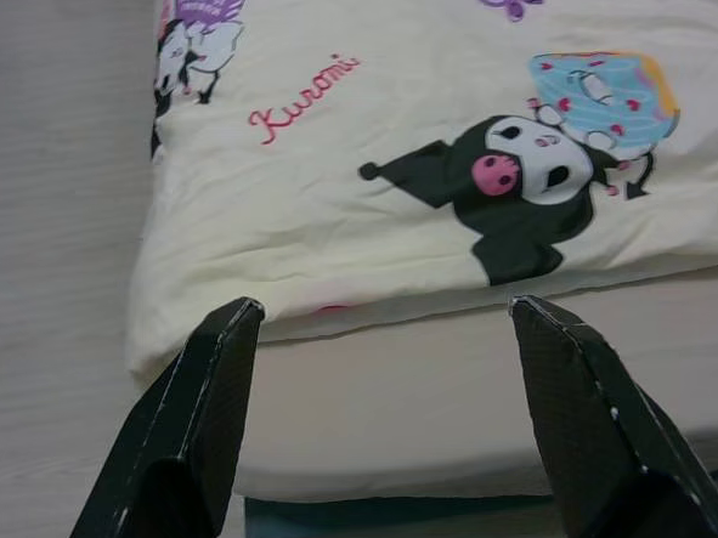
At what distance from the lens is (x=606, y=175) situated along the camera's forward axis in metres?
0.431

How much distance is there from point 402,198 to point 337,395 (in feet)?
0.566

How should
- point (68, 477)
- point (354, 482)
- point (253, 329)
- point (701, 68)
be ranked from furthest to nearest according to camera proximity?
point (68, 477) > point (701, 68) > point (354, 482) > point (253, 329)

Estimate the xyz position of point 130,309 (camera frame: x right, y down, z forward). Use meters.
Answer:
(-0.206, 0.036, 0.448)

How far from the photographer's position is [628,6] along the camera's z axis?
1.710 ft

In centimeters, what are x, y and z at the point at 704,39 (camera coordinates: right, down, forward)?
(33.4, -22.2, 48.6)

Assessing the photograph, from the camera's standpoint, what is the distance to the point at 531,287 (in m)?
0.414

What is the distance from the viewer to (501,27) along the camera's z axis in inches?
20.30

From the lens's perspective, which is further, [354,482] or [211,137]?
[211,137]

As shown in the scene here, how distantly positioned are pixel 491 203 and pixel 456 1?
0.258 m

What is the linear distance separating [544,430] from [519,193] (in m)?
0.359

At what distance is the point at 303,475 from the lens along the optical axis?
1.297 feet

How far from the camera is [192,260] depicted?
419mm

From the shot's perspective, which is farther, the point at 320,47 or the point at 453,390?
the point at 320,47

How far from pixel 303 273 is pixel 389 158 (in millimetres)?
128

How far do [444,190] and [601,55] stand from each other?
216 millimetres

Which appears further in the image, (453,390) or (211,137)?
(211,137)

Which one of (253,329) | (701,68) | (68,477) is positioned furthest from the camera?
(68,477)

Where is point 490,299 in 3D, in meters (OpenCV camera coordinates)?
(0.109, 0.025, 0.418)

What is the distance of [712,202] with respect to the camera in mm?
422

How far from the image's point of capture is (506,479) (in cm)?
41.8

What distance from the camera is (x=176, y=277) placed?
0.419 m

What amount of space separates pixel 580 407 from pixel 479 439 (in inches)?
13.52
